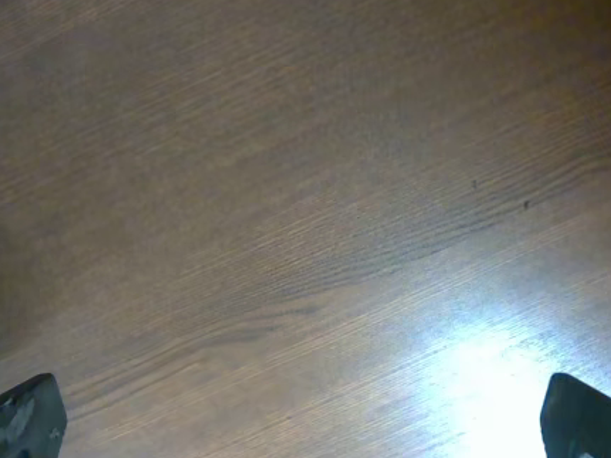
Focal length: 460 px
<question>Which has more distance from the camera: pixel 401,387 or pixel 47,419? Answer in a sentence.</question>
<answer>The more distant is pixel 401,387.</answer>
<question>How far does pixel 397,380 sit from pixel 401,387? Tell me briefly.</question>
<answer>0.7 cm</answer>
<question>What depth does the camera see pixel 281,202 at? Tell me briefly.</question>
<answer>Around 36.2 cm.</answer>
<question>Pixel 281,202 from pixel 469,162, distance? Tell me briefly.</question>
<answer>approx 15.4 cm</answer>
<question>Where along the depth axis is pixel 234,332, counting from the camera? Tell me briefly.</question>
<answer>36.9 cm from the camera.</answer>
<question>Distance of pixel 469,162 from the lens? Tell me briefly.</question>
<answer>36.7 cm from the camera.</answer>
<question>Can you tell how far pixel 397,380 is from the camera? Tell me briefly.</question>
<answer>37.9 cm or so.</answer>
